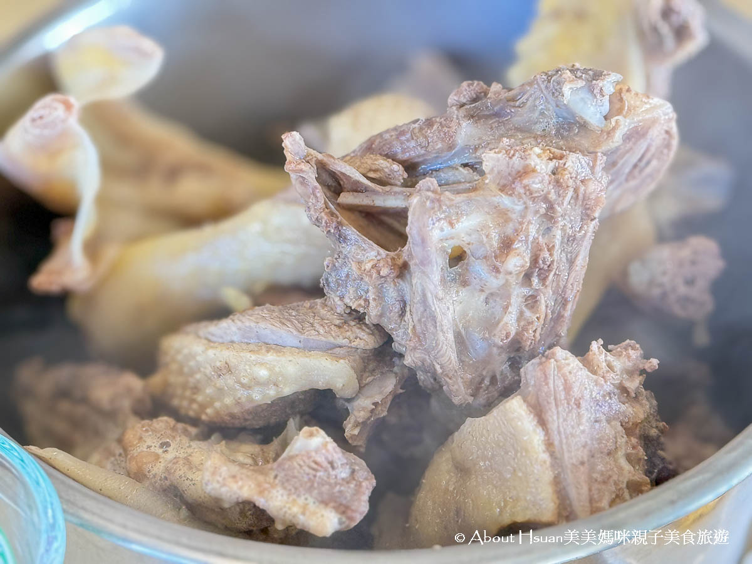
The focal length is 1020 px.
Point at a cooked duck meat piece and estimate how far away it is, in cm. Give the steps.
Pixel: (544, 123)
Edges: (349, 155), (673, 128)
Size in the image = √((673 - 349)² + (155 - 128)²) = 325 px
Real size ≈ 7.5 cm
Depth = focal length · real size / size in the image = 1020 · 7.5 / 325 = 23.5 cm
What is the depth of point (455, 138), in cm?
23.4
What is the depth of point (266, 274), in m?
0.29
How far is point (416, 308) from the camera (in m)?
0.22
